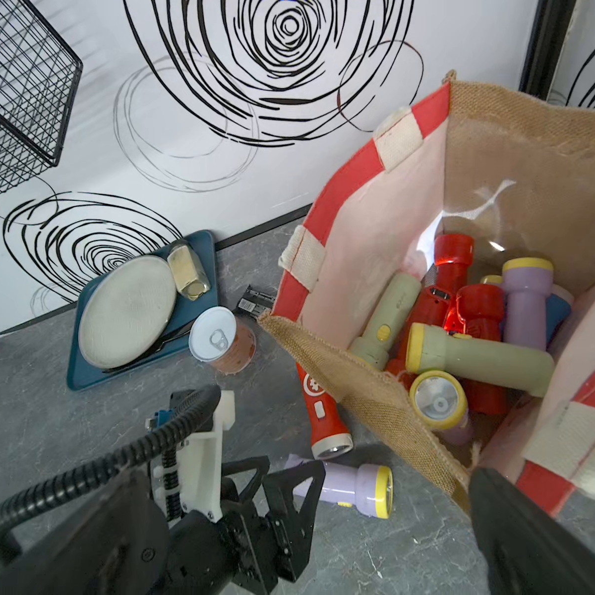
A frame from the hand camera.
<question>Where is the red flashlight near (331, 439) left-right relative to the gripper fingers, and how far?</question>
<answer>Right by 0.8 inches</answer>
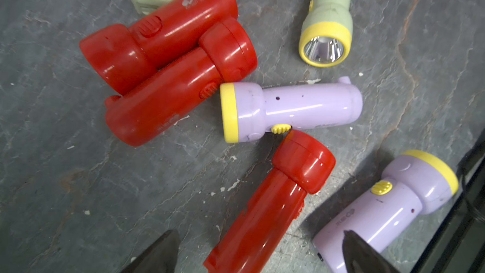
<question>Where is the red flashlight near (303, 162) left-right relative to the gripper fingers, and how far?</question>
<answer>Right by 1.3 inches</answer>
